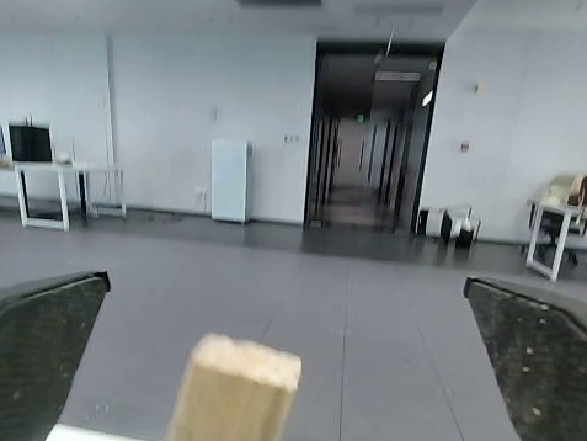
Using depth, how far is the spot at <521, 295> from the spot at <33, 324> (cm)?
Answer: About 9.6 cm
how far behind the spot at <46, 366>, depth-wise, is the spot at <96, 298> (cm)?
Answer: About 2.0 cm
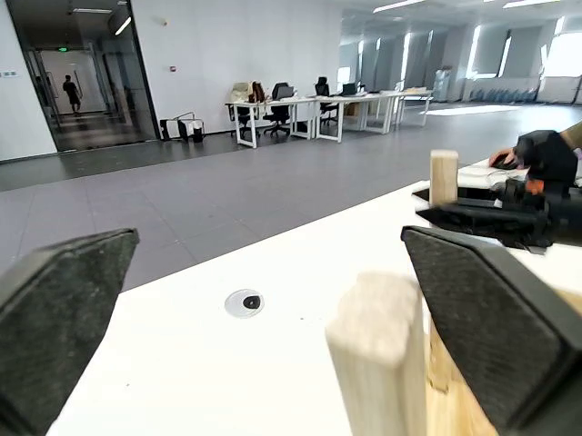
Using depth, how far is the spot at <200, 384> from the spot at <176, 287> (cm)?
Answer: About 19.9 cm
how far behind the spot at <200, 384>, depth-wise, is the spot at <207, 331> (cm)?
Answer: About 7.1 cm
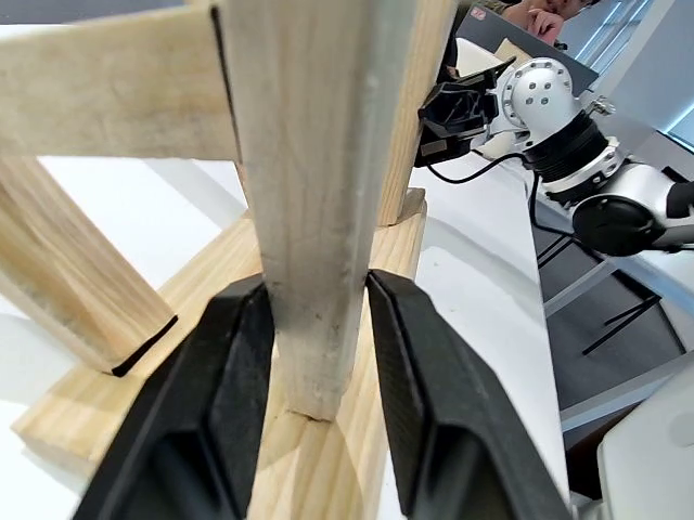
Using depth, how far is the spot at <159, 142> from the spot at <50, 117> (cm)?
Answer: About 2.4 cm
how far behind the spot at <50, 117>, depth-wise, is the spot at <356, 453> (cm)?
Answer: About 6.8 cm
